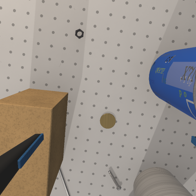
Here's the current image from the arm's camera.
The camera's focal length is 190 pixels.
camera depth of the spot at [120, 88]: 10 in
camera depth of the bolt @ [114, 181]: 10 in
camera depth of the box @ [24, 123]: 6 in
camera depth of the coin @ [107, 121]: 10 in
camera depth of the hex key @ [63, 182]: 10 in
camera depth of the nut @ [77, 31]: 9 in
